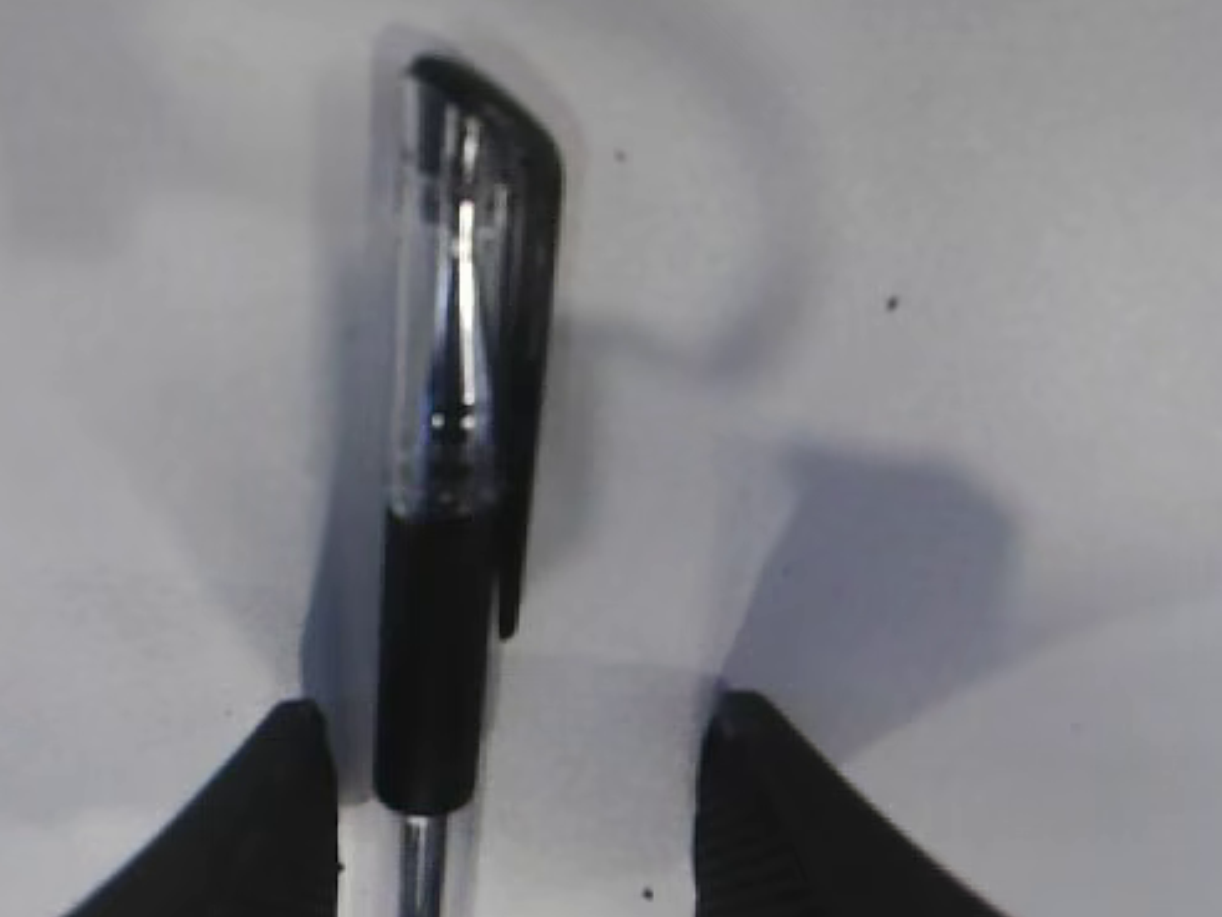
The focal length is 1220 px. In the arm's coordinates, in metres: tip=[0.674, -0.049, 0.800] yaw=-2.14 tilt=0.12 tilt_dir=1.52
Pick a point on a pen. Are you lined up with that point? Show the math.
Pen: pixel (478, 165)
Where the gripper would land: (505, 731)
Offset right in the image ≈ -0.002 m
Offset up in the image ≈ 0.056 m
Image right, in the arm's axes = (cos(yaw), sin(yaw)) = (cos(-2.14), sin(-2.14)) = (-0.539, -0.842)
Image up, in the arm's axes = (-sin(yaw), cos(yaw)) = (0.842, -0.539)
Move = offset right × image right + offset up × image up = -0.002 × (-0.539, -0.842) + 0.056 × (0.842, -0.539) = (0.048, -0.029) m
Target = tip + move = (0.674, -0.049) + (0.048, -0.029) = (0.722, -0.078) m
Distance to move = √(0.048² + (-0.029)²) = 0.056 m
Lined up (within 0.02 m)? 0.056 ≥ 0.02, so no
